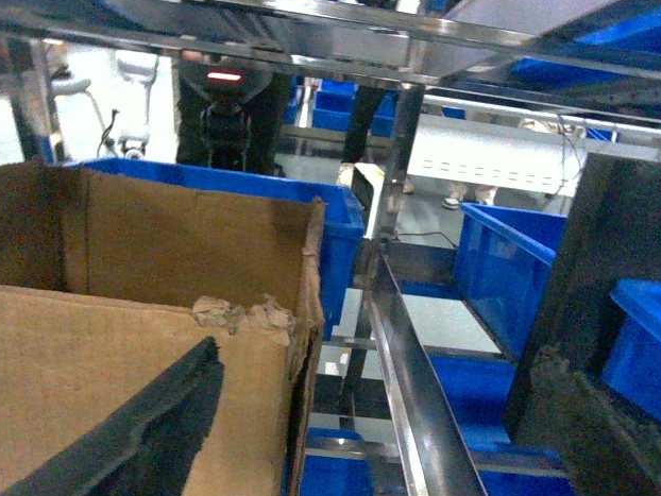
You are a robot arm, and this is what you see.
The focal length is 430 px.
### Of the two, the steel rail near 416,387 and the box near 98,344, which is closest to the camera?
The box is closer to the camera.

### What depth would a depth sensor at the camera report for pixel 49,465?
About 6.3 cm from the camera.

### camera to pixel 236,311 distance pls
Estimated at 20.8 cm.

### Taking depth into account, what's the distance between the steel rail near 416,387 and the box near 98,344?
I get 35.9 cm.

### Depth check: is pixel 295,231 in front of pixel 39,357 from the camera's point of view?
No.

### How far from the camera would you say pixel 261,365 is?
About 20.9 cm from the camera.

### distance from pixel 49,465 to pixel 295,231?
Somewhere around 43.3 cm.

